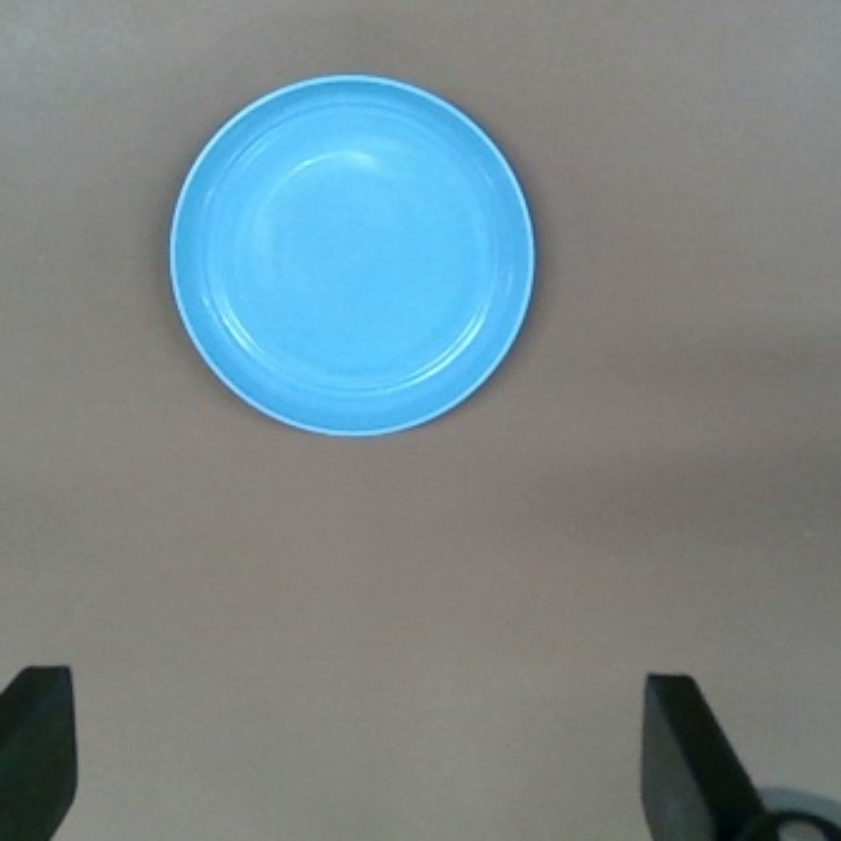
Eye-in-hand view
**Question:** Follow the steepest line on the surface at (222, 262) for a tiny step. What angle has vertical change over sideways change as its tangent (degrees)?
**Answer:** 19

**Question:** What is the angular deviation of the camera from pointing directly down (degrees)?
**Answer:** 15

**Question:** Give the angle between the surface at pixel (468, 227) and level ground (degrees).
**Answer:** 3

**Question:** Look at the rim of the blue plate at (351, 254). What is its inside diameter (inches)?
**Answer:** 7

